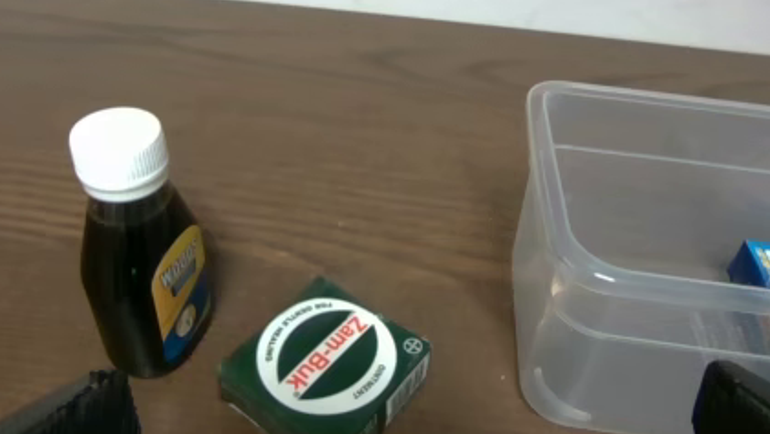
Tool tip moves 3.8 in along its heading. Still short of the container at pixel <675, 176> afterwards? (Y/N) Y
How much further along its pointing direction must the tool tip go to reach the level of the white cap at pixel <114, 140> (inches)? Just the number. 4.6
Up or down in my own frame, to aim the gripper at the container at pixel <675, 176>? down
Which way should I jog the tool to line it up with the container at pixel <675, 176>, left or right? right
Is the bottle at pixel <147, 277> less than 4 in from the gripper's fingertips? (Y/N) N
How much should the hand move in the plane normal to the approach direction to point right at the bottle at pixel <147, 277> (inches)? 3.7 to the left, 2.1 down
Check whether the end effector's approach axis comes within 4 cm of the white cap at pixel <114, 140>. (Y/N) N
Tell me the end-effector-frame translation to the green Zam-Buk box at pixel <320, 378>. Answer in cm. 3.1 to the left, 9.5 down, 10.4 forward
